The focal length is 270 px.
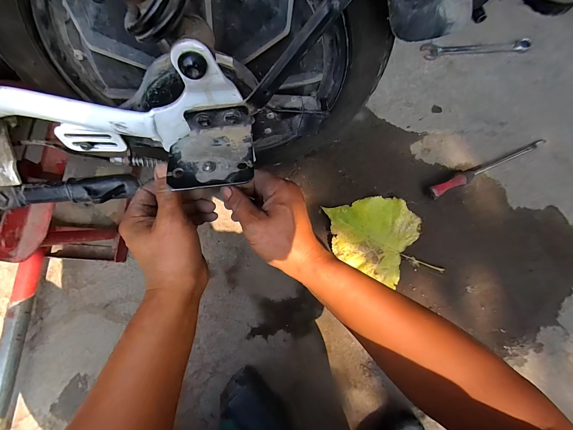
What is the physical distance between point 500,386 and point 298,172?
450 mm

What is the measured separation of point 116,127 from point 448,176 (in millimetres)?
575

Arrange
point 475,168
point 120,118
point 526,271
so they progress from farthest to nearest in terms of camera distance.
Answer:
1. point 475,168
2. point 526,271
3. point 120,118

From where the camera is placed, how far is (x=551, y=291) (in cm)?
50.8

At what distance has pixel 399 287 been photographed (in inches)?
20.96

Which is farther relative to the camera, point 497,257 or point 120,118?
point 497,257

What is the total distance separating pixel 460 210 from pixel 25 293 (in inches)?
33.42

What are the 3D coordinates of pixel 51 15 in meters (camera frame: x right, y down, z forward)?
(-0.186, -0.157, 0.214)

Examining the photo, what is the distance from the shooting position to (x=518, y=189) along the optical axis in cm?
55.0

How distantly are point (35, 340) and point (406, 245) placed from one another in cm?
75.0

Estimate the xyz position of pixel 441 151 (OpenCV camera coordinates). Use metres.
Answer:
(0.334, -0.136, 0.584)

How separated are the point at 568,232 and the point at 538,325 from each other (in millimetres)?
193

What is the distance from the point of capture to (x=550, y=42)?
0.600 meters

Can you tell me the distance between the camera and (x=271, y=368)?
507 mm

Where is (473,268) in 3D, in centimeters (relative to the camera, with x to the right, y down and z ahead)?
(36.4, 10.5, 52.9)

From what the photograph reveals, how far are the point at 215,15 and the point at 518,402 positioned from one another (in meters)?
0.388

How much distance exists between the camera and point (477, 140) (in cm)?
59.0

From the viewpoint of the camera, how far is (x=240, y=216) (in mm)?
289

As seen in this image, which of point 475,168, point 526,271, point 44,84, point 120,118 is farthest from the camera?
point 475,168

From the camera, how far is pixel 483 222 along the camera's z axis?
1.783 ft

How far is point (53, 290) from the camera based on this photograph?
0.545m

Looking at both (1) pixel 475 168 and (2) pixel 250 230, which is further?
(1) pixel 475 168

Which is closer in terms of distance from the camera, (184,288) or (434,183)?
(184,288)
